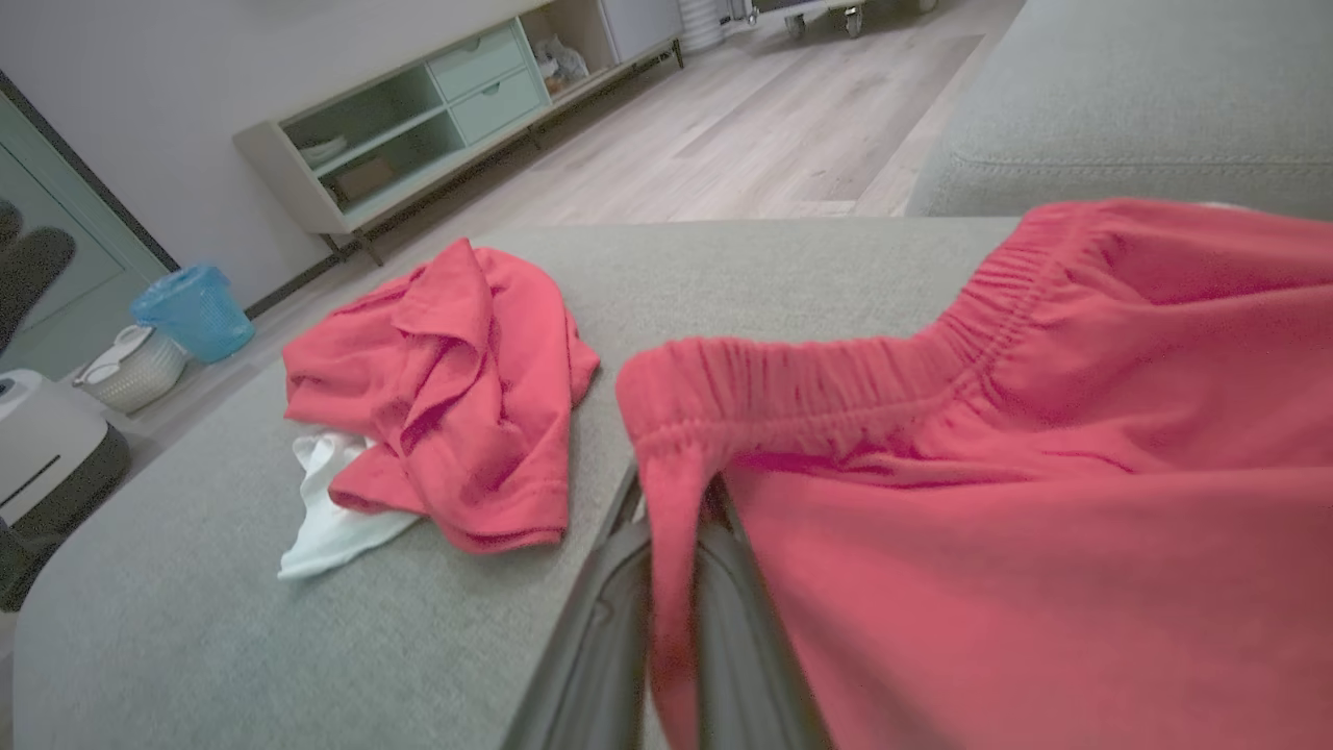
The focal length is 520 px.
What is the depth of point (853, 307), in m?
0.223
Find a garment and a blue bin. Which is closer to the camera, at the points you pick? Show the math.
Garment: at (442, 368), depth ≈ 23.3 cm
Blue bin: at (187, 305), depth ≈ 146.3 cm
Compare the depths: 23.3 < 146.3
Answer: garment
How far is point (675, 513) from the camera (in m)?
0.080
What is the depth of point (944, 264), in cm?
23.2
